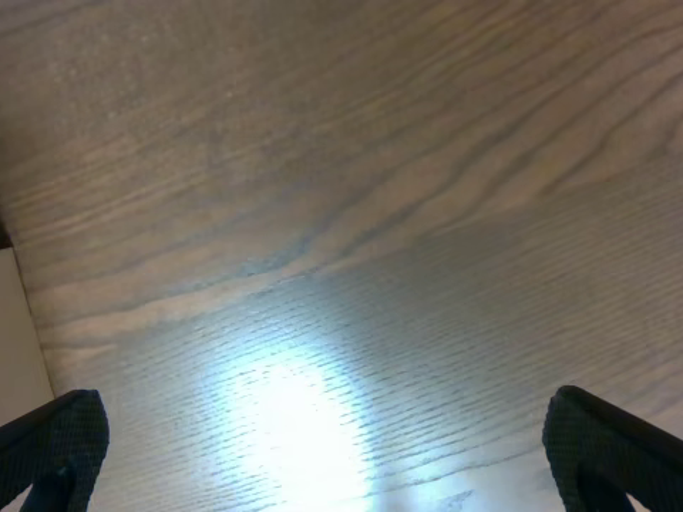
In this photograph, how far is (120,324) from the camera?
29.4cm

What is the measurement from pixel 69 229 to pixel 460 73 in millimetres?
255

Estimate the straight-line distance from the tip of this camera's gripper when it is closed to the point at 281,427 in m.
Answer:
0.233

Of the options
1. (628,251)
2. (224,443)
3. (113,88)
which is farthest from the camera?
(224,443)

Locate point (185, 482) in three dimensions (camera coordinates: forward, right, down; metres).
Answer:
(0.318, -0.109, 0.159)

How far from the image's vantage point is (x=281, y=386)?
304 mm

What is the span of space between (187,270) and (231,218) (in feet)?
0.146

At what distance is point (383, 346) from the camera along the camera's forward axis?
0.300 metres

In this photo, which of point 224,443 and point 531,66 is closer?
point 531,66

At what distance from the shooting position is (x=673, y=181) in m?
0.282

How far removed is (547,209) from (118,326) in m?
0.280

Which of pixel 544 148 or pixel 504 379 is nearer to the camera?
pixel 544 148

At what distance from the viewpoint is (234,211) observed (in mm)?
281

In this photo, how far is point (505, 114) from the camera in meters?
0.273

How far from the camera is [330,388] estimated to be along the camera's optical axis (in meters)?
0.305

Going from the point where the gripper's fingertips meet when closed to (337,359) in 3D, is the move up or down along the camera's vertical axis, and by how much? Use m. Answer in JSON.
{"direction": "down", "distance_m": 0.033}

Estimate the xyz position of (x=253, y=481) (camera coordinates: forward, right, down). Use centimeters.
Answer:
(31.8, -6.1, 15.7)

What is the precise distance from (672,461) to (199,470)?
0.312 meters

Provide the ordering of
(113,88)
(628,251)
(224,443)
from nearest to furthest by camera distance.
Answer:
(113,88) < (628,251) < (224,443)

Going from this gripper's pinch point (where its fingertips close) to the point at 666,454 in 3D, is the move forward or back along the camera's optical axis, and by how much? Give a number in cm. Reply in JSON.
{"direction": "back", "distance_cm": 2.7}

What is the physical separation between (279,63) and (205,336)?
175 millimetres

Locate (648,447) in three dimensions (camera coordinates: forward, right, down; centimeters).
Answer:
(7.0, 4.6, 2.8)

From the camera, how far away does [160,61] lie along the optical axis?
0.863 feet

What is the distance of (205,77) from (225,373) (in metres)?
0.185

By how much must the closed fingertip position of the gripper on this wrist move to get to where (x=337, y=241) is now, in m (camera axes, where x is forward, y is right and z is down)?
(0.191, 0.002, -0.044)

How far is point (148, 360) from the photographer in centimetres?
29.9
